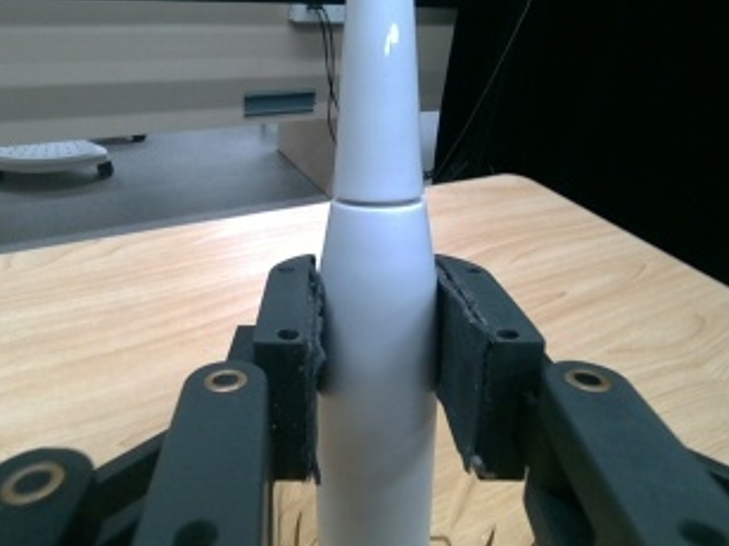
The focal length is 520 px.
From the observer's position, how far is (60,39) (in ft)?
3.373

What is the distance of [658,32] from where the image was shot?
3.639 feet

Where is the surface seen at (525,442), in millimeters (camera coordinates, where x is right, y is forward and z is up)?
(23, 77, -25)

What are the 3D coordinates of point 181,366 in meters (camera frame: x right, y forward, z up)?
(-0.100, 0.274, -0.051)

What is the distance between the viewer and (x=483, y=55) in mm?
1272

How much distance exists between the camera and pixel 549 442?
69 mm

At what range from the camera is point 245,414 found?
0.201 ft

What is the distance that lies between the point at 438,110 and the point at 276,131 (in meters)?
0.783

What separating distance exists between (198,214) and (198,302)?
127.8 cm

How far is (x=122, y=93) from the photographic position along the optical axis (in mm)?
1155

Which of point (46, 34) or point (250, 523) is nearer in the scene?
point (250, 523)

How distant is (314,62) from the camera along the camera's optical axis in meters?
1.372

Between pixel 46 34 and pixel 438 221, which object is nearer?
pixel 438 221

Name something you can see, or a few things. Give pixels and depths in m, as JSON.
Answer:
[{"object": "electric toothbrush", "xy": [376, 343], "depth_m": 0.091}]

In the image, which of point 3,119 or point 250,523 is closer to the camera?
point 250,523

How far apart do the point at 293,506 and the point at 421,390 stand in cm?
14.8

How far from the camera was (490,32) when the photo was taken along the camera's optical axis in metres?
1.241

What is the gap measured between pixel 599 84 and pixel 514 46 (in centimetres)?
21.9
